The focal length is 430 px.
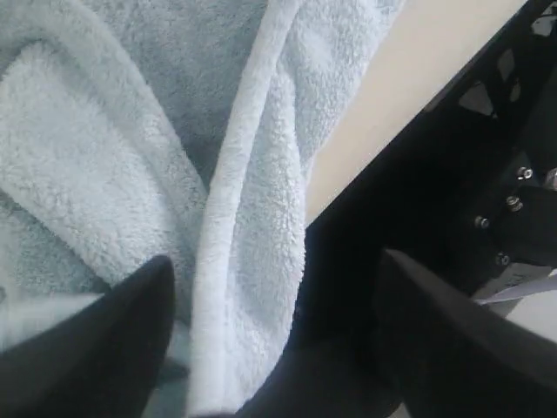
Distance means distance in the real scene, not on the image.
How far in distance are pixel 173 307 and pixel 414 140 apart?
232mm

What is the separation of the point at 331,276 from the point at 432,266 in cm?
8.7

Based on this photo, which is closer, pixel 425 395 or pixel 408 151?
pixel 425 395

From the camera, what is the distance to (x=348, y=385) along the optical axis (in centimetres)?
30.4

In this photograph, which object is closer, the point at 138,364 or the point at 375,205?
the point at 138,364

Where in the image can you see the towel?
(253,219)

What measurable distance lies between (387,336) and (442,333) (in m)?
0.033

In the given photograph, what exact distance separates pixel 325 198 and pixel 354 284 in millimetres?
72

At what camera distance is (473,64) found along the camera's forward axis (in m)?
0.312

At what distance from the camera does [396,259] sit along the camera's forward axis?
0.111 metres

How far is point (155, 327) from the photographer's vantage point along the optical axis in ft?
0.330

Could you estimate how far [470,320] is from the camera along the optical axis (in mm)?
80

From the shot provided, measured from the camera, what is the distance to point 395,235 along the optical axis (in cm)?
30.6

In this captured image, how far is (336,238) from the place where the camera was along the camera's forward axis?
28.6cm

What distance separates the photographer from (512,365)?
0.064m

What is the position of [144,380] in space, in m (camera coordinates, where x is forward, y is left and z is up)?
(0.094, 0.029, -0.041)

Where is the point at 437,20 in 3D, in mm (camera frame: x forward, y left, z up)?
(280, -104, 109)

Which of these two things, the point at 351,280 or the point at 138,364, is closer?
the point at 138,364
